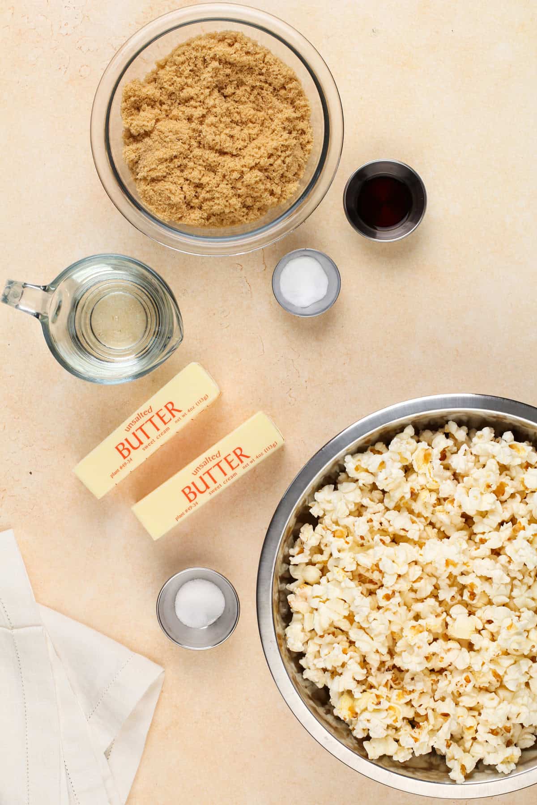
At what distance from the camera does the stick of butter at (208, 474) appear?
Maybe 0.619 meters.
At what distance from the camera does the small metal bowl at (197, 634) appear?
Maybe 0.654 meters.
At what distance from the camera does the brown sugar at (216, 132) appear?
Maybe 0.581 meters.
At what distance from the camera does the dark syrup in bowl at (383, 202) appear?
Maybe 0.640 meters.
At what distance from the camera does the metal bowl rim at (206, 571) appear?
Maybe 0.649 meters.
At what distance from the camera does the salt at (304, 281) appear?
Maybe 0.631 meters.
